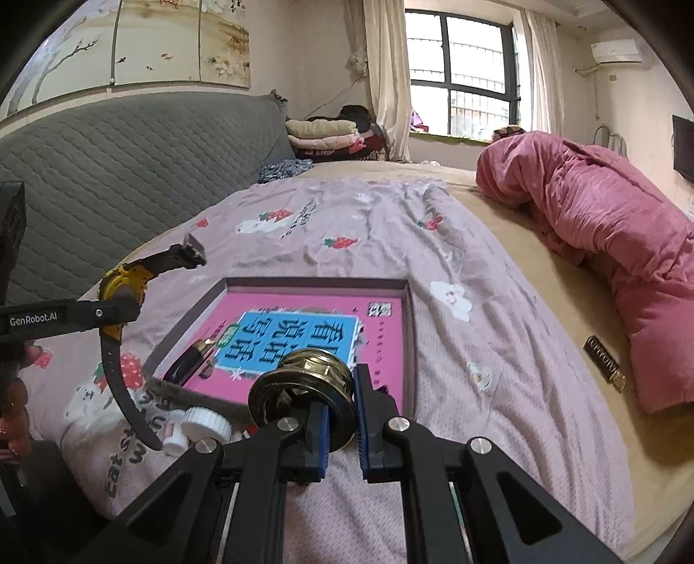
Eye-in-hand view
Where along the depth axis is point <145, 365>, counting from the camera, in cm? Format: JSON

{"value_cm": 24.9}

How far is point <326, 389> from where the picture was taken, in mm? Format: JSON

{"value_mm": 93}

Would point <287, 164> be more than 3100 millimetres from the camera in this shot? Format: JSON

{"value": false}

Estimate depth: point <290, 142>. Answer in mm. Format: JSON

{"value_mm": 1659}

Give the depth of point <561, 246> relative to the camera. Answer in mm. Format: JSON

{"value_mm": 502}

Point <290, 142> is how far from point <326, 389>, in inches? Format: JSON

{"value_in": 79.3}

